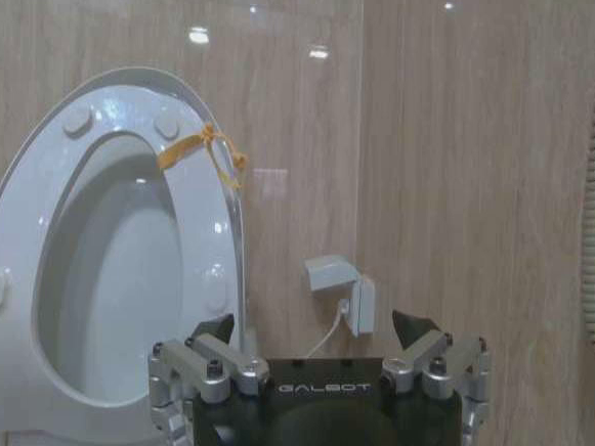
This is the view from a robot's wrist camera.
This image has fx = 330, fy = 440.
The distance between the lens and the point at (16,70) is 76.6 centimeters.
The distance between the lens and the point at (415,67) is 59.0 centimeters.
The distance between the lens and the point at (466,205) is 43.2 centimeters.
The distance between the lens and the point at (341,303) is 79.2 centimeters.
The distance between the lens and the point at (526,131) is 33.9 centimeters.
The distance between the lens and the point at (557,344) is 29.5 centimeters.
